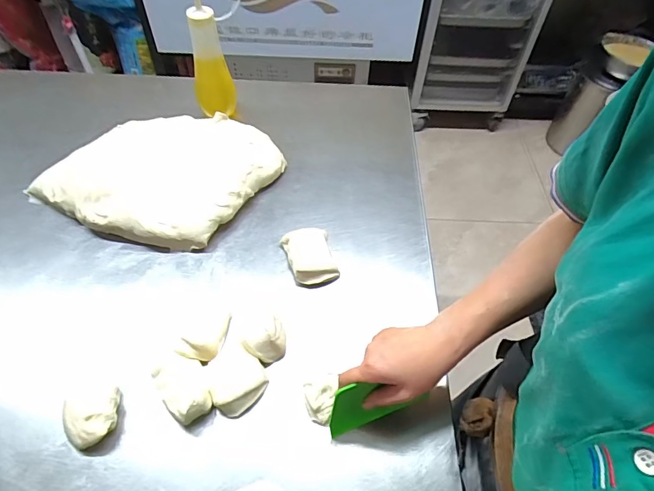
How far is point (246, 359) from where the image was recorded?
1.785ft

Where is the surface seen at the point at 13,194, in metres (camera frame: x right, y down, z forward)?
(-0.571, -0.092, 0.773)

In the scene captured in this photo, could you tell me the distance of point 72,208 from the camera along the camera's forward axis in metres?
0.67

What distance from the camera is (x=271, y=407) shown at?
20.24 inches

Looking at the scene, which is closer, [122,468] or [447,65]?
[122,468]

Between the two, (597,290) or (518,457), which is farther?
(518,457)

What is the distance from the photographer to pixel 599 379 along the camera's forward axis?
0.699 ft

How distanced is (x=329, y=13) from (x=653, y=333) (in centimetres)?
194.3

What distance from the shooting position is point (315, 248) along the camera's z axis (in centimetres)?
64.8

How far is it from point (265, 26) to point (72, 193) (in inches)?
64.90

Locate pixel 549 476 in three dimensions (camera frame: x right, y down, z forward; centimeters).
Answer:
(12.7, 13.2, 24.3)

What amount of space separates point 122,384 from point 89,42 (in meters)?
2.34

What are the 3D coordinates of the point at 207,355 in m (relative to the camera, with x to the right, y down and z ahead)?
(-0.151, 0.140, 0.539)

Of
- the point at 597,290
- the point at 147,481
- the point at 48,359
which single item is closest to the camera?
the point at 597,290

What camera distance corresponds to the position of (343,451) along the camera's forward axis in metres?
0.49

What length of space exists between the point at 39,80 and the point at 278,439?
3.332 feet

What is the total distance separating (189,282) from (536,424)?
496 mm

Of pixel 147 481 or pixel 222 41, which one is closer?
pixel 147 481

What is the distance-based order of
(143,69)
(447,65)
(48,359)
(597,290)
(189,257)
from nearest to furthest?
(597,290)
(48,359)
(189,257)
(447,65)
(143,69)

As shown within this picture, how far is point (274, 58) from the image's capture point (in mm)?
2086

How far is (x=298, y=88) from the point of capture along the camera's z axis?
959mm

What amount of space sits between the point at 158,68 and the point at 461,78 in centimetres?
155.4

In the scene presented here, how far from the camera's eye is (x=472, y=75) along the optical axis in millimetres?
2004
